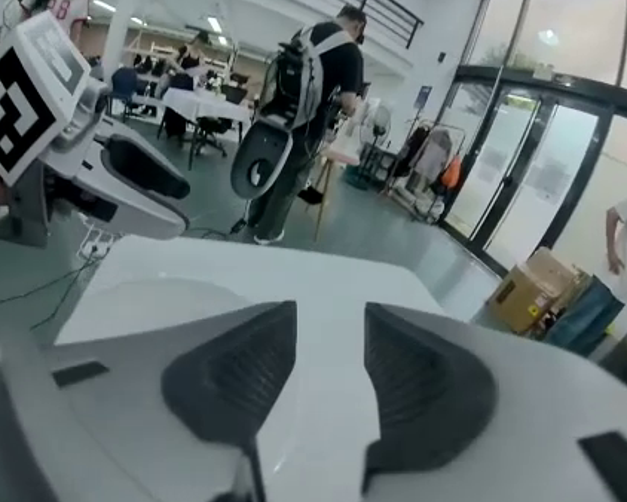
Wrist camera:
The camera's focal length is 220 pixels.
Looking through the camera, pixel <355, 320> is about 14.8 inches away.
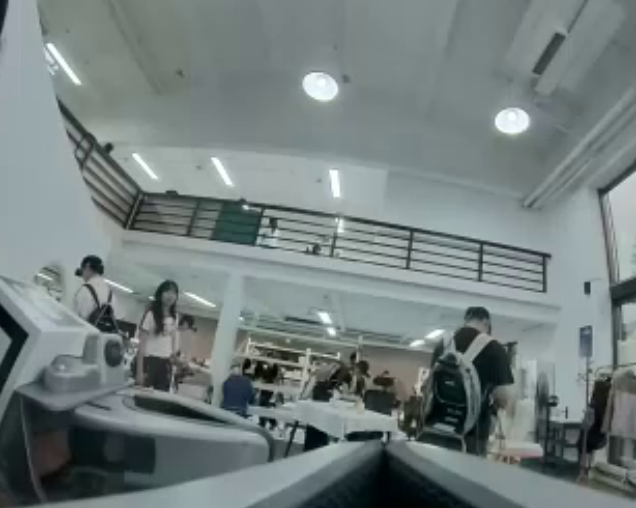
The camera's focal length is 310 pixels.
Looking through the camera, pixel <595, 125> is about 125.1 inches away.
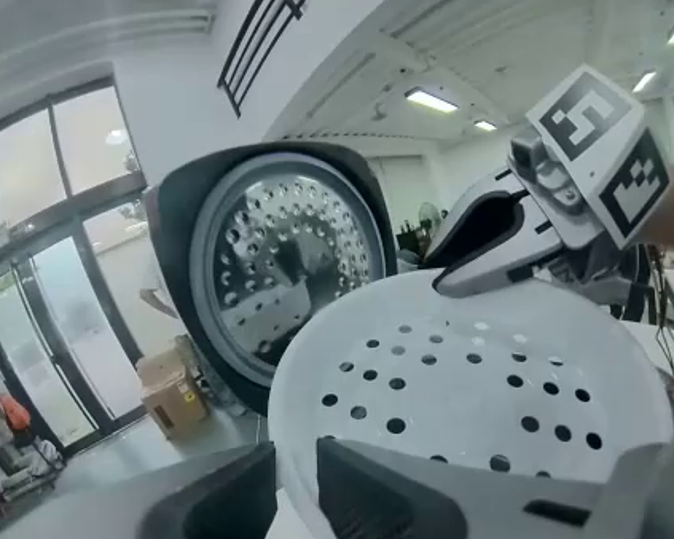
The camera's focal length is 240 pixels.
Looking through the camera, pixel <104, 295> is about 76.0 inches away.
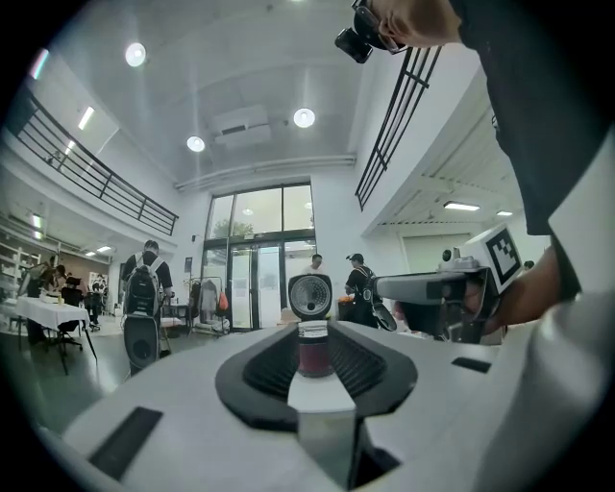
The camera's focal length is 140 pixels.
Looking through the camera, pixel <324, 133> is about 137.4 inches away.
